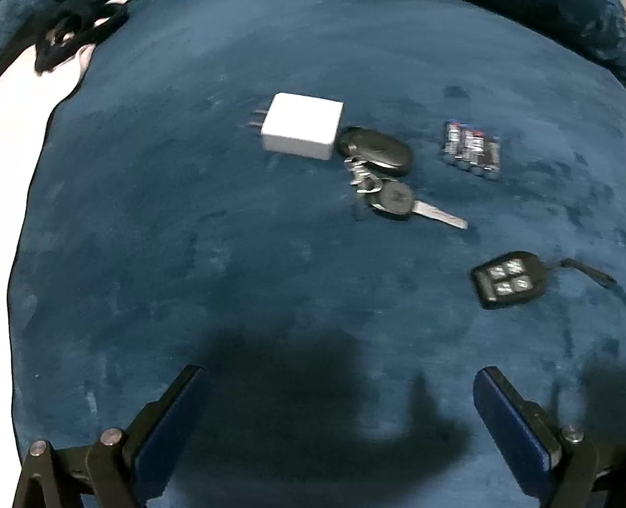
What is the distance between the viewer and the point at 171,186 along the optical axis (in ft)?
0.650

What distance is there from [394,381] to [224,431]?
0.095m

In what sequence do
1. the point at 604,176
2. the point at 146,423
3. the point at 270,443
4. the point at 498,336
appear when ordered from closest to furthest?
1. the point at 146,423
2. the point at 270,443
3. the point at 498,336
4. the point at 604,176

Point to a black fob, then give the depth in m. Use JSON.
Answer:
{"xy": [378, 149], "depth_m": 0.209}

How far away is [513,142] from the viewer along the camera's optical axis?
237 mm

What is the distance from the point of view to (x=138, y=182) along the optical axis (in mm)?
199

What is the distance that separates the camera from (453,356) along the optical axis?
0.529 feet

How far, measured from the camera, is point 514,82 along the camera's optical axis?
28.6cm

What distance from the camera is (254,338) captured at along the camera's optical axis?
0.162 metres

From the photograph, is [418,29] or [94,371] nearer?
[94,371]

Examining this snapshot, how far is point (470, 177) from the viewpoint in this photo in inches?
8.48

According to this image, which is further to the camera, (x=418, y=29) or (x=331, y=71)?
(x=418, y=29)

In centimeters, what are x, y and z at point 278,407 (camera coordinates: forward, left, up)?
(14.8, 1.9, -7.8)

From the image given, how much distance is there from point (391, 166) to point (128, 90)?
26.2 centimetres

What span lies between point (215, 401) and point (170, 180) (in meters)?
0.146

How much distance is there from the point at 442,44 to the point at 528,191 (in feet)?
0.739

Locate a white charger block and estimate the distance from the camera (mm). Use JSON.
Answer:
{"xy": [303, 131], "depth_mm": 192}

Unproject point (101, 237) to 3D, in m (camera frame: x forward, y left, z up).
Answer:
(0.181, 0.145, 0.014)

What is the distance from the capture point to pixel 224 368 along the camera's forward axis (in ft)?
0.508

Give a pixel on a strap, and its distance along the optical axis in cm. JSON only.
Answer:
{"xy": [589, 270], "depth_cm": 18.7}
